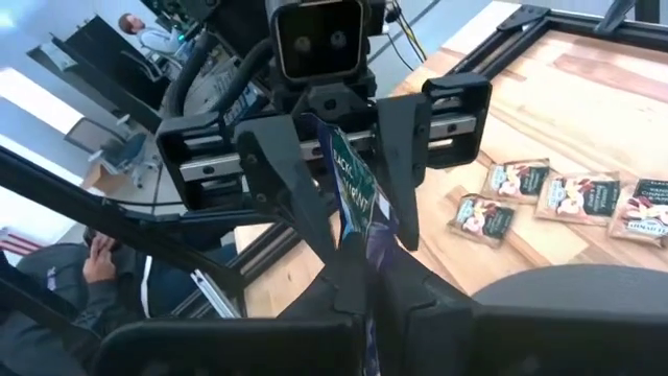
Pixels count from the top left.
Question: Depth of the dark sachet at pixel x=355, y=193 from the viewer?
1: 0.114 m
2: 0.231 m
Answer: 1: 0.114 m

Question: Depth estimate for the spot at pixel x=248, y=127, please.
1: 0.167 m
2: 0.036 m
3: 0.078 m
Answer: 1: 0.167 m

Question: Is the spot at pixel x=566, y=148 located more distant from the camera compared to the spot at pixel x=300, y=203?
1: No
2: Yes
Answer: 2: Yes

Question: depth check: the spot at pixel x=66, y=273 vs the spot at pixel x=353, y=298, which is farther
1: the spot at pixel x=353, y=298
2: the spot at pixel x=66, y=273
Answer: 2: the spot at pixel x=66, y=273

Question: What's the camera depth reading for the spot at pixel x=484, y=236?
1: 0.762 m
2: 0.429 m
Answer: 2: 0.429 m

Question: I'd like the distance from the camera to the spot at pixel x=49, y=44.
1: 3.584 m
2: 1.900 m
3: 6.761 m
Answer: 1: 3.584 m

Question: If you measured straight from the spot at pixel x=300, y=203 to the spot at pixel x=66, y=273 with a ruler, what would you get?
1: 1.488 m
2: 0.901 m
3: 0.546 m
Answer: 1: 1.488 m

